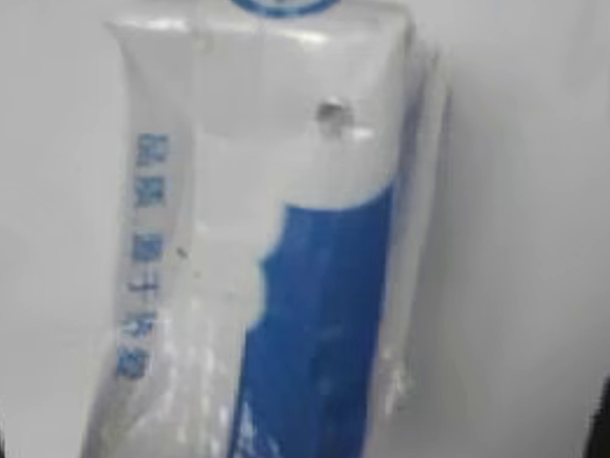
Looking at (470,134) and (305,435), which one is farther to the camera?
(470,134)

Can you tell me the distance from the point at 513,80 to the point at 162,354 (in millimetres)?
117

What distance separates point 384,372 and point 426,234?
0.098 meters

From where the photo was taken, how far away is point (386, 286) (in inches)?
5.46

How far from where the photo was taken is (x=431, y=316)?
0.794ft

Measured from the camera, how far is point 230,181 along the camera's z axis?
0.460 ft

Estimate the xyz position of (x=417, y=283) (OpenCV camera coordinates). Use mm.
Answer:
(23, 11, 239)

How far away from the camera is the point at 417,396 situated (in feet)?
0.803

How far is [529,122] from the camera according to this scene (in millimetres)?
235

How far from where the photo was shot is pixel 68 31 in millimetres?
243

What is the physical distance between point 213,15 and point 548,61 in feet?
0.376

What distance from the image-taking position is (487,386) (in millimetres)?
243

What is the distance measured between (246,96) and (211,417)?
0.040 meters

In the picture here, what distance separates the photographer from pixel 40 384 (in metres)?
0.254

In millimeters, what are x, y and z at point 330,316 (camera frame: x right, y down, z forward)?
(3, 11, 139)

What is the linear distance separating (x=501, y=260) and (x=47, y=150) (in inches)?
3.91

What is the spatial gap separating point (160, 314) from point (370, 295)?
28 mm

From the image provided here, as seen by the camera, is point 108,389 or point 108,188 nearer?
point 108,389

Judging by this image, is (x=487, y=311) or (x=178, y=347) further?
(x=487, y=311)

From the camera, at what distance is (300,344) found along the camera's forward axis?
0.140 meters

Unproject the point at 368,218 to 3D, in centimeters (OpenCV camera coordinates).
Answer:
(0.7, -0.1, 13.6)
